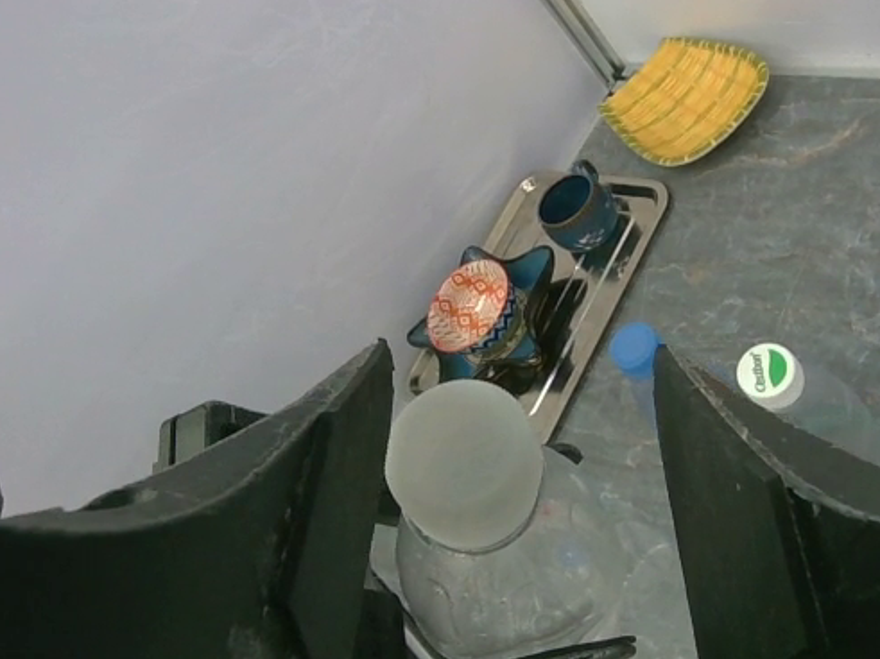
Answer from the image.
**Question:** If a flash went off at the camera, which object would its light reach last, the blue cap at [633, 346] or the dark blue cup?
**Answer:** the dark blue cup

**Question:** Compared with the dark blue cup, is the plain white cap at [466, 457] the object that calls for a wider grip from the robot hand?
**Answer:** no

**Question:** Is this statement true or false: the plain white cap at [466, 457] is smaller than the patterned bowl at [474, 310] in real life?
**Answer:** true

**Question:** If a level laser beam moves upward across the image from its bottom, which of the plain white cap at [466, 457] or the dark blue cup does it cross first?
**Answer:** the plain white cap

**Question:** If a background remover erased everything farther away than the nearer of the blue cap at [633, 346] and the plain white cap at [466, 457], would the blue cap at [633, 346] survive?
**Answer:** no

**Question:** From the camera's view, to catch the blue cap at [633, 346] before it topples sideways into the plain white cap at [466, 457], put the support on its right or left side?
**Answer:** left

